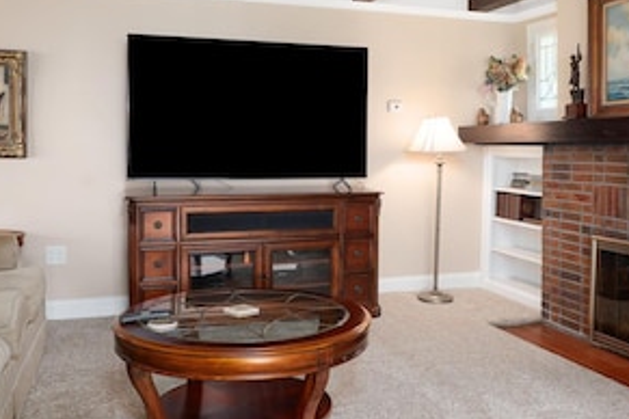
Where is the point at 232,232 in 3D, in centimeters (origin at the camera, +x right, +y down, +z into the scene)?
(-52, 14, 434)

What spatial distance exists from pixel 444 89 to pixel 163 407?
3.39m

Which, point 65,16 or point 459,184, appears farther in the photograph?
point 459,184

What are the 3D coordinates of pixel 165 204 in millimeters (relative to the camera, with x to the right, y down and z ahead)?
(-920, -44, 4196)

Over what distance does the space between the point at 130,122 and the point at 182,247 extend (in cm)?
92

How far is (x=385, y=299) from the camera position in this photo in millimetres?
5053

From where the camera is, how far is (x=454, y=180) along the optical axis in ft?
17.4

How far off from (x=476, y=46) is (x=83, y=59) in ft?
9.79

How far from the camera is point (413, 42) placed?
5.09 meters

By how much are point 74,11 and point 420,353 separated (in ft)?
10.2

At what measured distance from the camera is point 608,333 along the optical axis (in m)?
3.89

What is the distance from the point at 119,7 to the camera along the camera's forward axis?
4.45 metres

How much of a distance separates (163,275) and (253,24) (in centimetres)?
187

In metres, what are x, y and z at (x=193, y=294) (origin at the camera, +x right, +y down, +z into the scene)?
(-0.57, 0.40, 3.25)

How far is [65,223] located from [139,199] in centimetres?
66

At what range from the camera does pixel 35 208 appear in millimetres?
4440

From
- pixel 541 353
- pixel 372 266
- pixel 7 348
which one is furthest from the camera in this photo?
pixel 372 266

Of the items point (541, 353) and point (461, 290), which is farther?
point (461, 290)

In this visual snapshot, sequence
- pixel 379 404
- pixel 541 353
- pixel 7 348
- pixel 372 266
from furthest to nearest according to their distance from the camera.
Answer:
pixel 372 266
pixel 541 353
pixel 379 404
pixel 7 348

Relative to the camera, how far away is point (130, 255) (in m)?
4.23

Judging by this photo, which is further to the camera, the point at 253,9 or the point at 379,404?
the point at 253,9

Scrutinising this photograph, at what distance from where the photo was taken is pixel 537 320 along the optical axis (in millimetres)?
4491

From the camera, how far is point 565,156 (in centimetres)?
425
